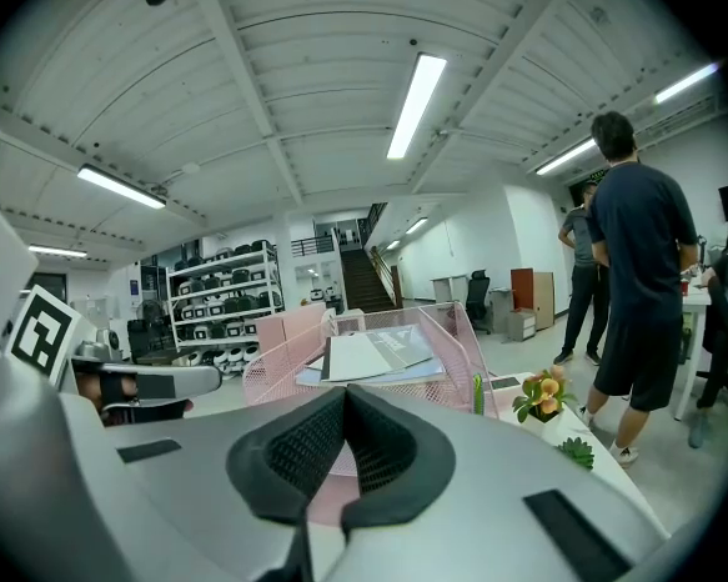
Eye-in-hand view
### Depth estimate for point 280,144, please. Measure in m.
1.625 metres

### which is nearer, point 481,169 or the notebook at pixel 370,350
The notebook at pixel 370,350

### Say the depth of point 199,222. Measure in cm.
256.3 centimetres

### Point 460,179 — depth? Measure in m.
3.118 metres

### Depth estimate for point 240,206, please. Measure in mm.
2754 millimetres

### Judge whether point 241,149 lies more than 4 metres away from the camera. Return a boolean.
False

